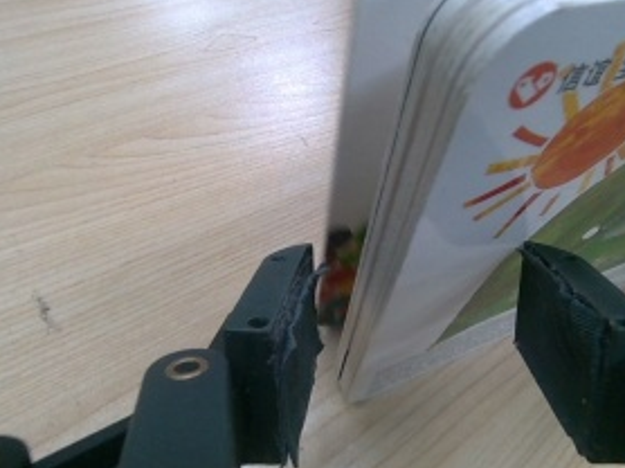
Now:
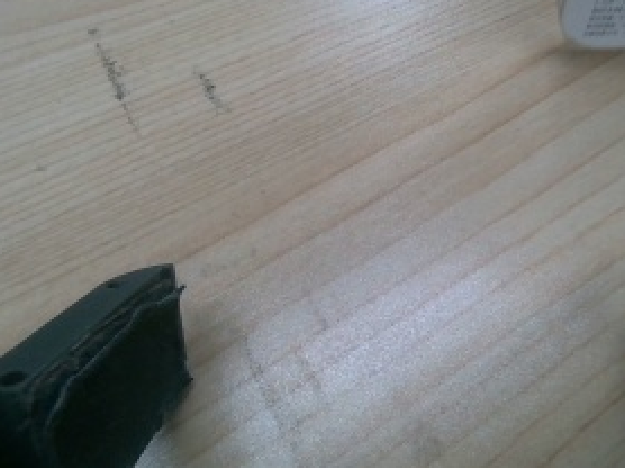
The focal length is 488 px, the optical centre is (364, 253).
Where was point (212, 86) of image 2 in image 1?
[47, 308]
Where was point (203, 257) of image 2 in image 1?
hidden
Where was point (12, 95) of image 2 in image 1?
out of view
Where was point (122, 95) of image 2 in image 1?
out of view
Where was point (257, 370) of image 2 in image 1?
out of view
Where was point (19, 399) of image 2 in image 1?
on the gripper
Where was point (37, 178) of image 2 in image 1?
out of view
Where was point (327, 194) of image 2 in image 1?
[131, 402]
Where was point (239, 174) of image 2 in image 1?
[59, 387]
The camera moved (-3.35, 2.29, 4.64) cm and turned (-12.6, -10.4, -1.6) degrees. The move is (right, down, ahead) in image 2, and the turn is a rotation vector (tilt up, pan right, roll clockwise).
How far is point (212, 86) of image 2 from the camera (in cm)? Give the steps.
Same point in image 1: (47, 308)
Lens distortion: small
With the camera's turn undone = (47, 308) rotated by (12.6, 10.4, 1.6) degrees = (161, 193)
Disparity in y = 193 - 86 = 107 px
Pixels from centre = 193 - 253 = -60 px
Depth = (focal length * move down - pixels from centre * move ahead) / disparity = (488 * 2.29 - (-60) * 4.64) / 107 = (1117.52 - (-278.4)) / 107 = 1395.92 / 107 = 13.0 cm
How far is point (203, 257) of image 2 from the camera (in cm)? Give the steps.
Same point in image 1: hidden, so can't triangulate
Depth ≈ 10.7 cm
